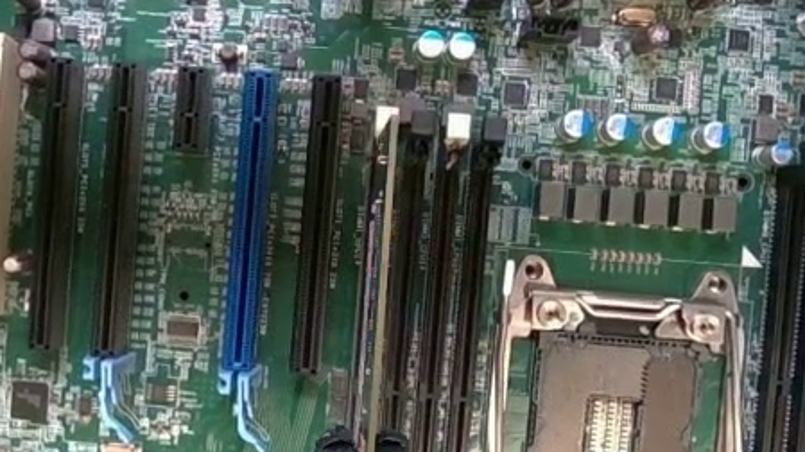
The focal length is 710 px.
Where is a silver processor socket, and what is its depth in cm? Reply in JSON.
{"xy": [621, 415], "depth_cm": 21.6}
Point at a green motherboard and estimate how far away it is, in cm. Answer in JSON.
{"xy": [162, 289], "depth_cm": 22.3}
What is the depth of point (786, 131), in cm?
21.4
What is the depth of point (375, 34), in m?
0.219
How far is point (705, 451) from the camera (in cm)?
21.6
